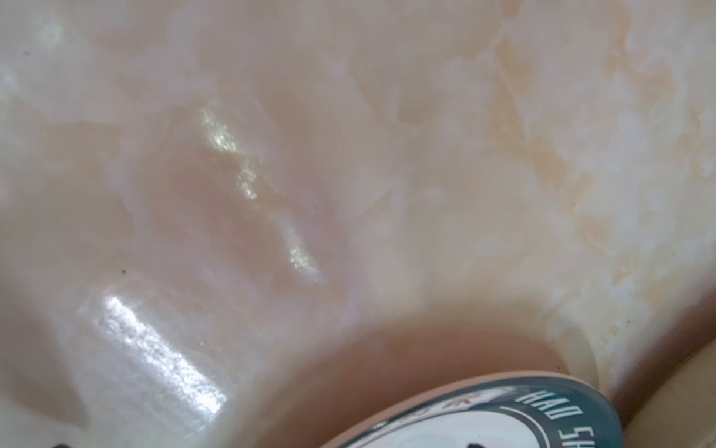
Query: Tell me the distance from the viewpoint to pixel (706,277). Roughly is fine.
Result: The distance from the camera to pixel (706,277) is 8 inches.
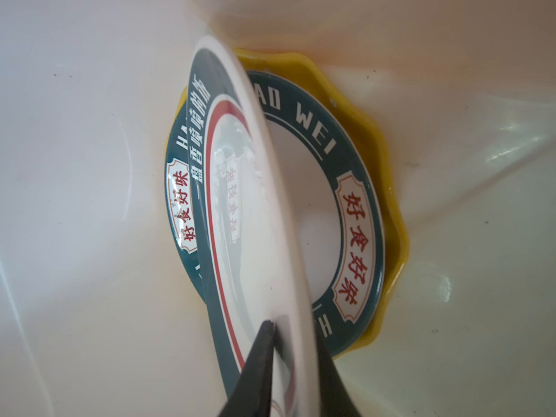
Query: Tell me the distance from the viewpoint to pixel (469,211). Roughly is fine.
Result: The distance from the camera to pixel (469,211) is 4 inches.
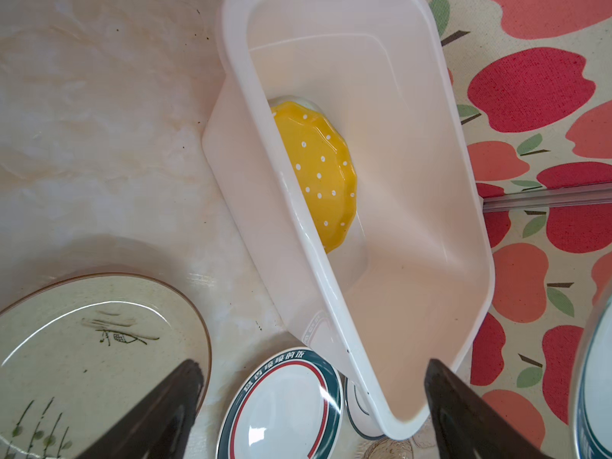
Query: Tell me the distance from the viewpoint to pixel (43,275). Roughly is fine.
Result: The distance from the camera to pixel (43,275) is 9 inches.
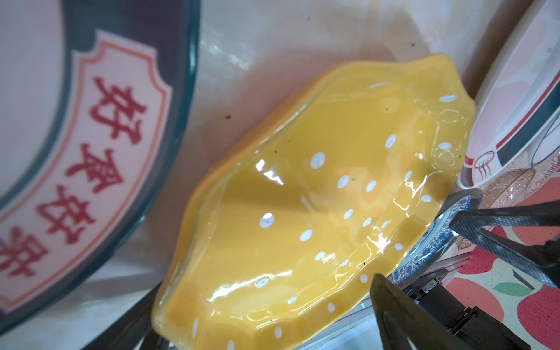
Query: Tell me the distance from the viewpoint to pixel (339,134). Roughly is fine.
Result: The distance from the camera to pixel (339,134) is 4 inches.
